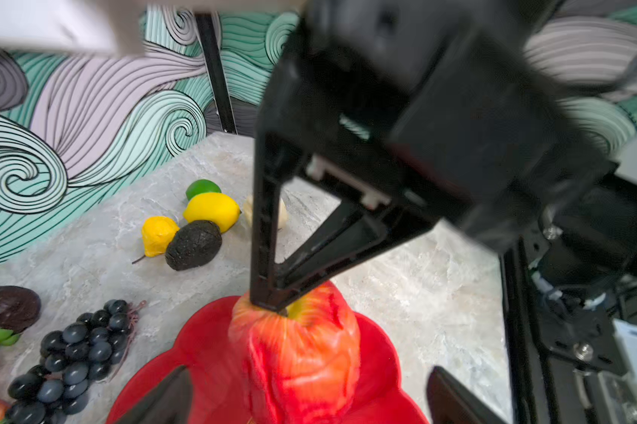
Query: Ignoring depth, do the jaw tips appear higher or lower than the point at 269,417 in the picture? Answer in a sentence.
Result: In the picture, the jaw tips appear higher than the point at 269,417.
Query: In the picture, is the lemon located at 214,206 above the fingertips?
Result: Yes.
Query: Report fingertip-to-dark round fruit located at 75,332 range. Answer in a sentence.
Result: The dark round fruit located at 75,332 is located 27.8 cm from the end effector's fingertips.
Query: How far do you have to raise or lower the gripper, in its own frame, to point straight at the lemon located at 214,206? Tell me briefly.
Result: You'd move 6.0 cm down.
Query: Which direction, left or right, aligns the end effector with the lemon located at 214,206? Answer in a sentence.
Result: For alignment with the lemon located at 214,206, the direction of travel is left.
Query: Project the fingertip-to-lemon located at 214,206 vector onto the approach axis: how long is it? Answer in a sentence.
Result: The along-axis distance from the fingertips to the lemon located at 214,206 works out to 31.6 cm.
